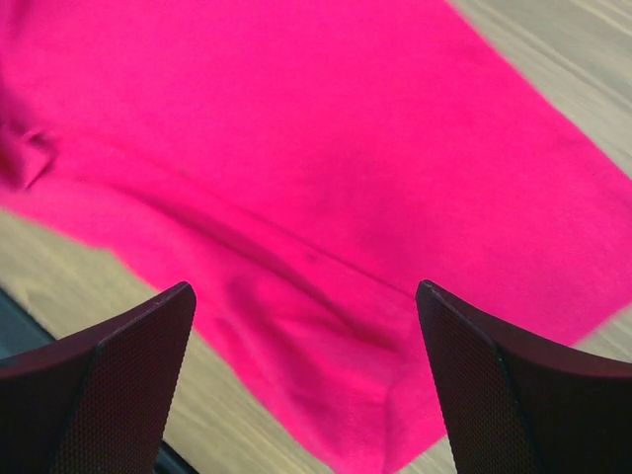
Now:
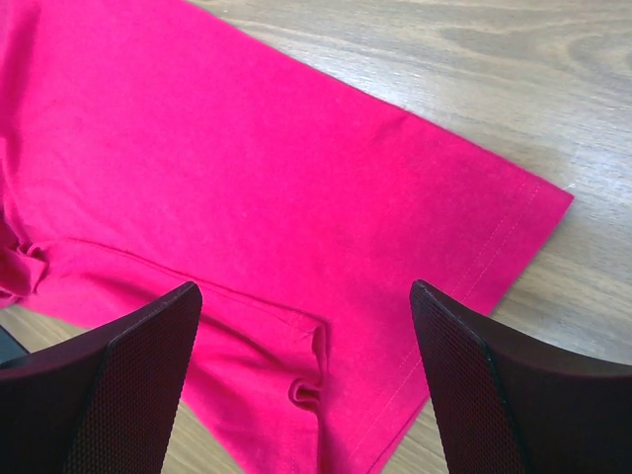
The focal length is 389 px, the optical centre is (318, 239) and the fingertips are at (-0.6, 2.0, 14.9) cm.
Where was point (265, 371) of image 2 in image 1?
[344, 341]
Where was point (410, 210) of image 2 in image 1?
[553, 226]
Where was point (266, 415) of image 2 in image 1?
[332, 383]
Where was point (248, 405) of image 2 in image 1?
[318, 371]
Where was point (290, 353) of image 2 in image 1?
[380, 328]
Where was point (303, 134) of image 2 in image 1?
[471, 121]
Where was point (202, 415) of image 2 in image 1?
[271, 374]
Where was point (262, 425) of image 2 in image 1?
[327, 392]
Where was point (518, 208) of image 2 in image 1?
out of view
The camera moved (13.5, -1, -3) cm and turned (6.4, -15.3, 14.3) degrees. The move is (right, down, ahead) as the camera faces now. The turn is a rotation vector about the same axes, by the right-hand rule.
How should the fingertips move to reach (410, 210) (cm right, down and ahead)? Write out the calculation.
Same point in image 1: (553, 226)
Lens distortion: small
With the camera's turn undone = (553, 226) rotated by (-6.4, 15.3, -14.3) degrees = (715, 185)
Parallax in x = 715 - 410 = 305 px
Pixels from centre = 715 - 318 = 397 px
Depth = (focal length · move right - pixels from centre · move ahead) / parallax = (389 · 13.5 - 397 · (-3)) / 305 = (5251.5 - (-1191)) / 305 = 6442.5 / 305 = 21.1 cm
Right of the camera = (x - centre x) · depth / focal length = (410 - 318) · 21.1 / 389 = 5.0 cm
Down from the camera = (y - centre y) · depth / focal length = (210 - 239) · 21.1 / 389 = -1.6 cm
Offset = (right, down, depth) - fingertips = (5.0, -1.6, 21.1) - (-0.6, 2.0, 14.9) = (5.6, -3.6, 6.2) cm
Between the fingers? no
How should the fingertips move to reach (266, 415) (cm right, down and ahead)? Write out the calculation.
Same point in image 1: (332, 383)
Lens distortion: small
With the camera's turn undone = (332, 383) rotated by (-6.4, 15.3, -14.3) degrees = (488, 423)
Parallax in x = 488 - 266 = 222 px
Pixels from centre = 488 - 318 = 170 px
Depth = (focal length · move right - pixels from centre · move ahead) / parallax = (389 · 13.5 - 170 · (-3)) / 222 = (5251.5 - (-510)) / 222 = 5761.5 / 222 = 26.0 cm
Right of the camera = (x - centre x) · depth / focal length = (266 - 318) · 26.0 / 389 = -3.5 cm
Down from the camera = (y - centre y) · depth / focal length = (415 - 239) · 26.0 / 389 = 11.8 cm
Offset = (right, down, depth) - fingertips = (-3.5, 11.8, 26.0) - (-0.6, 2.0, 14.9) = (-2.9, 9.8, 11.1) cm
Between the fingers? no
